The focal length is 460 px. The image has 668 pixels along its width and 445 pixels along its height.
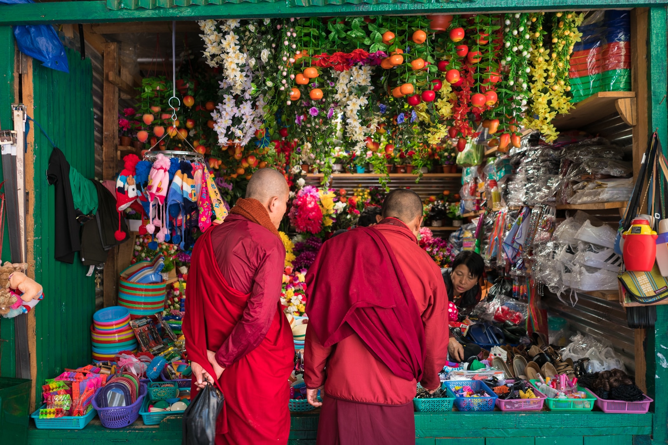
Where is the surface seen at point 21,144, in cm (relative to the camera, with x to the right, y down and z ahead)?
(-187, -47, 273)

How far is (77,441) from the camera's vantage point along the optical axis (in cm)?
262

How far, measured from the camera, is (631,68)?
2781 millimetres

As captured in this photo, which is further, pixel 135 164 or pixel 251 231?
pixel 135 164

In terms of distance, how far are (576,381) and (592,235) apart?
94 cm

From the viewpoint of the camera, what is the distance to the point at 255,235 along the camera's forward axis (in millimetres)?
2254

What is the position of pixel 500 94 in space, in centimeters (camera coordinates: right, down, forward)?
(102, -79, 280)

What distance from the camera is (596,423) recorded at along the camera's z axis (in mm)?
2680

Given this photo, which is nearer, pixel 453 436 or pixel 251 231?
pixel 251 231

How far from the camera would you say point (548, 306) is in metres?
4.30

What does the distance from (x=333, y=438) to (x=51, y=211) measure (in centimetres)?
233

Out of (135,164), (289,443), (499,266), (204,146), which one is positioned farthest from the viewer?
(499,266)

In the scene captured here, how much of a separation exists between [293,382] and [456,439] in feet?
3.44

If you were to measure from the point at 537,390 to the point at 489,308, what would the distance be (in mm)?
1565

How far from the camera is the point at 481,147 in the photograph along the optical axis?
17.8 ft

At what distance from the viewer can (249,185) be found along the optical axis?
8.13ft

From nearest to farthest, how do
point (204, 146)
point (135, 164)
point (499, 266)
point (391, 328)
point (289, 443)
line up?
point (391, 328) → point (289, 443) → point (135, 164) → point (204, 146) → point (499, 266)

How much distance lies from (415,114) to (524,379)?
189 cm

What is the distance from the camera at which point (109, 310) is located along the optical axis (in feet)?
11.9

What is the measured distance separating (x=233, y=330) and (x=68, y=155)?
203 centimetres

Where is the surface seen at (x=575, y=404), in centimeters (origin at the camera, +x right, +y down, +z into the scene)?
(143, 108, 271)

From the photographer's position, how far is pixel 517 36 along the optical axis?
8.89 ft
